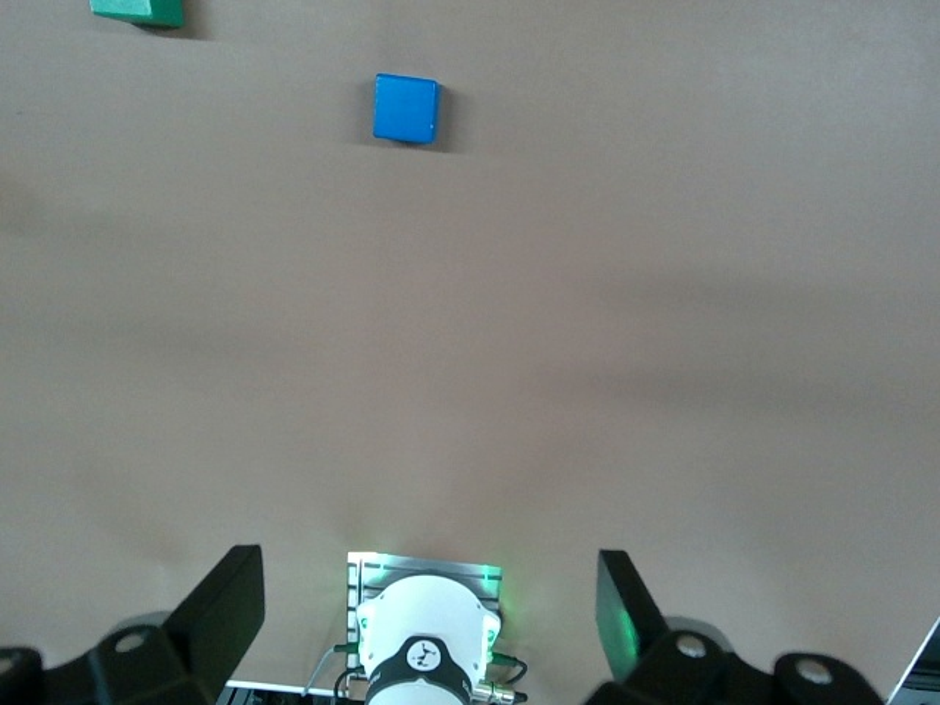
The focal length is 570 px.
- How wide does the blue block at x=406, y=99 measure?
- 5.3 centimeters.
